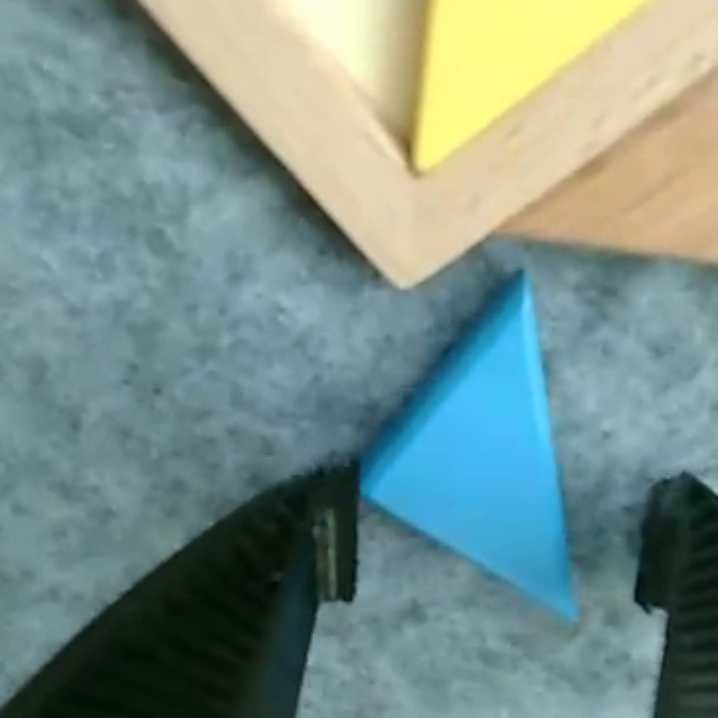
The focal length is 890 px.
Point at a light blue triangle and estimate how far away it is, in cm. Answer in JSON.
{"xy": [481, 446], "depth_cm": 10.4}
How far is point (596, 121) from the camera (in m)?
0.088
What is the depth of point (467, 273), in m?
0.105
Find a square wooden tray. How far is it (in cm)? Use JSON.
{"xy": [244, 40], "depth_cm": 8.6}
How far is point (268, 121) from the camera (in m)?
0.089
